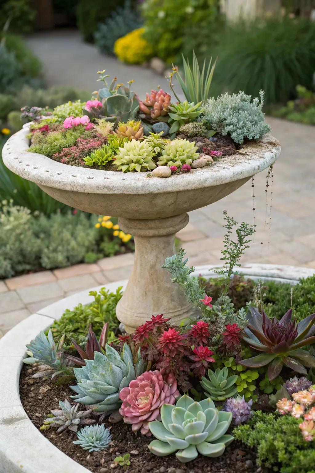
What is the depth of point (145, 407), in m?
2.289
